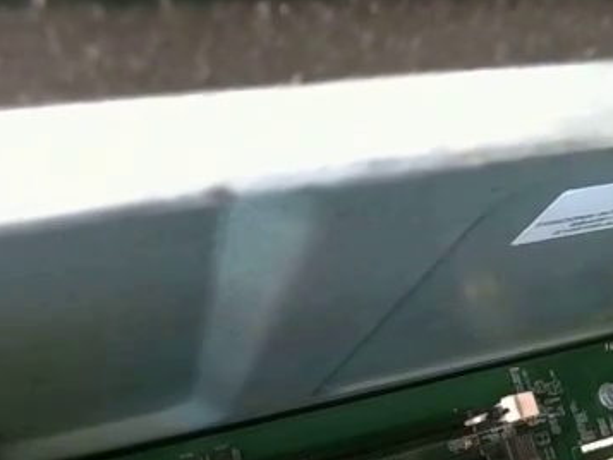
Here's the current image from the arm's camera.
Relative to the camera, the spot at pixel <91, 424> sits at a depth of 15 cm.
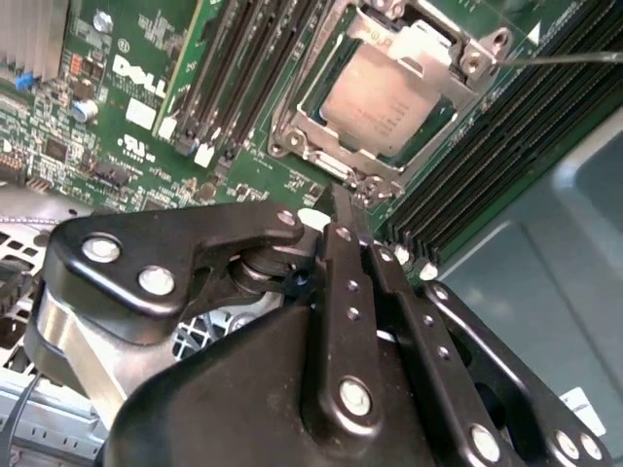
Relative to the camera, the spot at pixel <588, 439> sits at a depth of 8 cm.
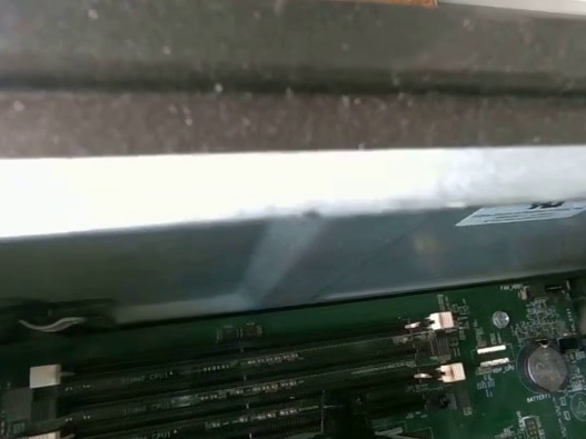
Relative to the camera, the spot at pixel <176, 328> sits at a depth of 17 cm.
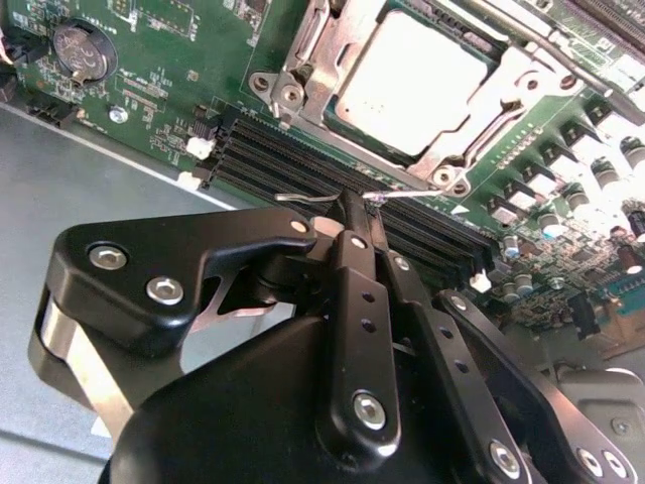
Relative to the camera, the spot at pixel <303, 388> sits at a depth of 7 cm.
